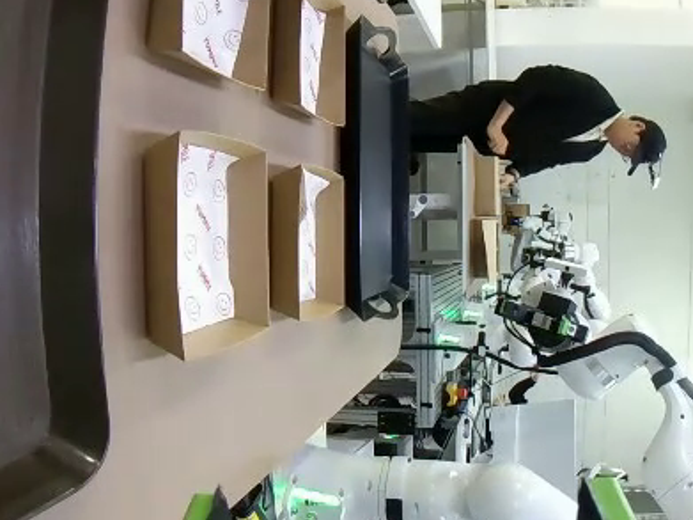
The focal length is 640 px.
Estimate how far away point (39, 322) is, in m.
0.291
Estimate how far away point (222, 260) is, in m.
0.492
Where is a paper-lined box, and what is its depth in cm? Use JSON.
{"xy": [206, 181], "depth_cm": 45.9}
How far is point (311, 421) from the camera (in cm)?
72.2
